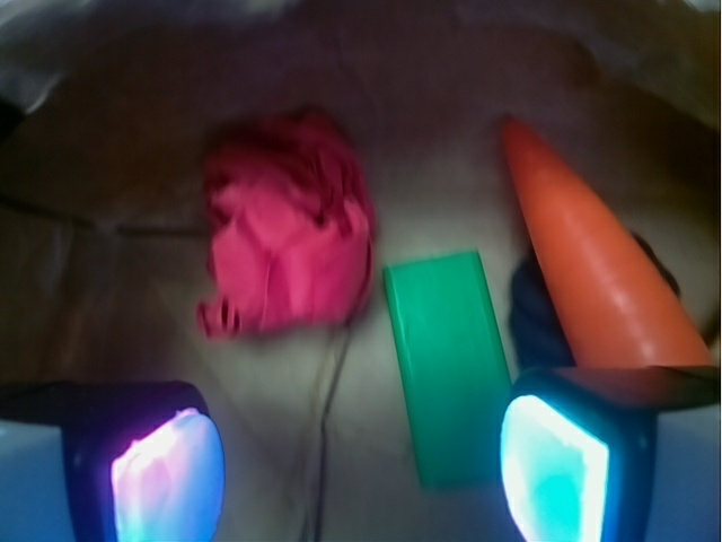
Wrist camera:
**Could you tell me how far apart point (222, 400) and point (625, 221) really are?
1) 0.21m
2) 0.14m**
2

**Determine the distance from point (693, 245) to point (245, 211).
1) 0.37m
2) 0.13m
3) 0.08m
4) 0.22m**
2

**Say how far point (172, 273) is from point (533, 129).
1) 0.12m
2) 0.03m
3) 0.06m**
1

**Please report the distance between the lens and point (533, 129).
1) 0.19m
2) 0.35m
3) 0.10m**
3

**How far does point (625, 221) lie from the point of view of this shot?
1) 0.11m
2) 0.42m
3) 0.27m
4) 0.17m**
1

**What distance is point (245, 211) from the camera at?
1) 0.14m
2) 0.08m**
2

